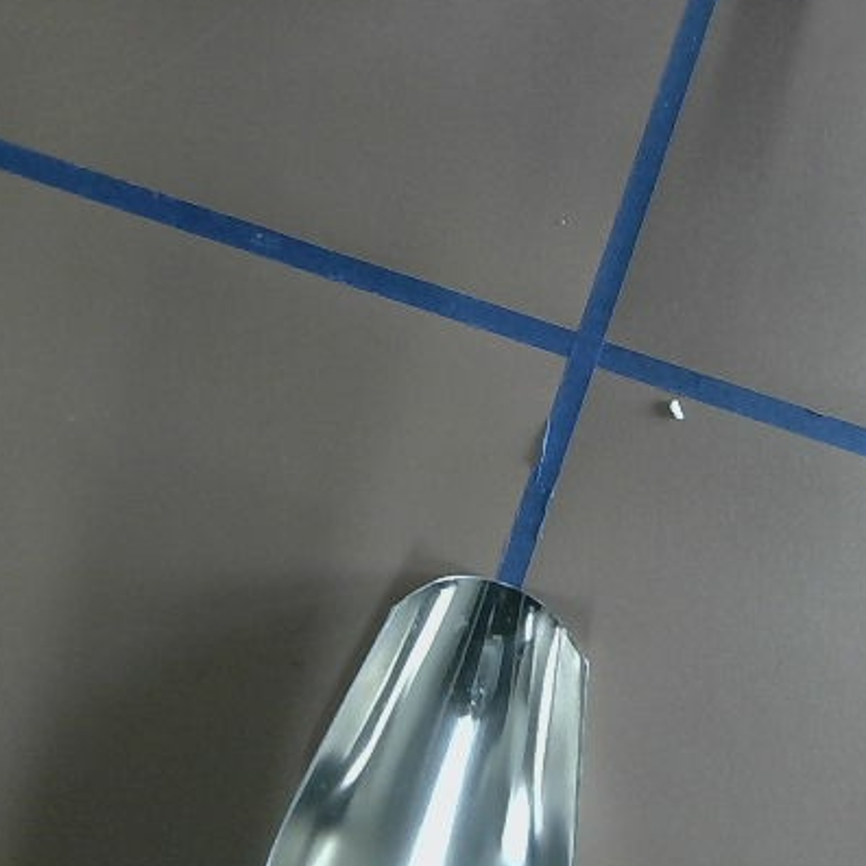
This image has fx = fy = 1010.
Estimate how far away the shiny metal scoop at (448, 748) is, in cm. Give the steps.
Physical span ≈ 8.7 cm
Opposite edges: (324, 739), (579, 758)
Span in pixels = √((579 - 324)² + (758 - 739)²) = 256 px
Depth = focal length × physical span / span in pixels = 1010 × 8.7 / 256 = 34.3 cm
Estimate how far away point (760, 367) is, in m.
0.369
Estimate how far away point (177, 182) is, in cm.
35.4
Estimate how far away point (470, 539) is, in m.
0.359
